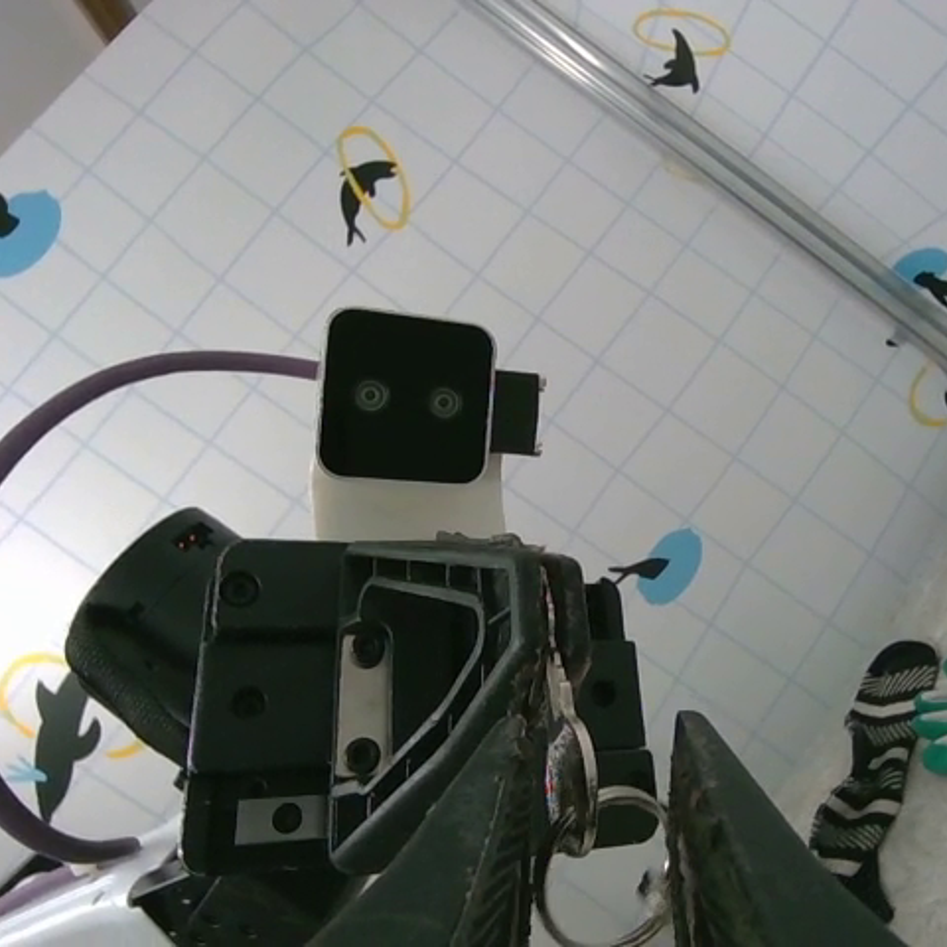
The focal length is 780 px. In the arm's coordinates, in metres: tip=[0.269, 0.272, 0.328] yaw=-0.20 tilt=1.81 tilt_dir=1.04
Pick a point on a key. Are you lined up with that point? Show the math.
Key: at (581, 766)
Going straight down, the gripper lands: right of the image
Offset right in the image ≈ -0.013 m
Offset up in the image ≈ 0.028 m
Image right, in the arm's axes = (cos(yaw), sin(yaw)) = (cos(-0.20), sin(-0.20)) = (0.980, -0.199)
Image up, in the arm's axes = (-sin(yaw), cos(yaw)) = (0.199, 0.980)
Move = offset right × image right + offset up × image up = -0.013 × (0.980, -0.199) + 0.028 × (0.199, 0.980) = (-0.007, 0.030) m
Goal = tip + move = (0.269, 0.272) + (-0.007, 0.030) = (0.262, 0.302) m
Length of the move = √((-0.007)² + 0.030²) = 0.031 m
Lined up (within 0.02 m)? 0.031 ≥ 0.02, so no
